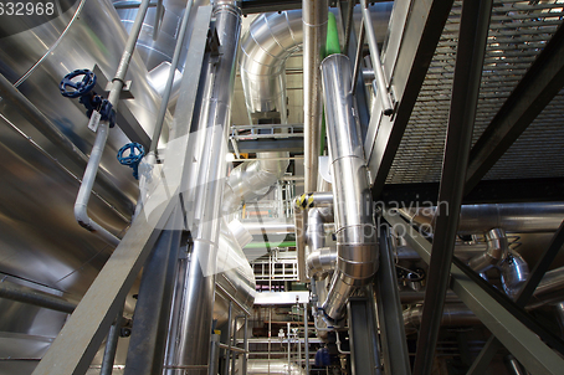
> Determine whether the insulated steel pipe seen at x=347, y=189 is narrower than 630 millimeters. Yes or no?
Yes
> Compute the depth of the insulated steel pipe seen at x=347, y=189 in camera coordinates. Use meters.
4.619
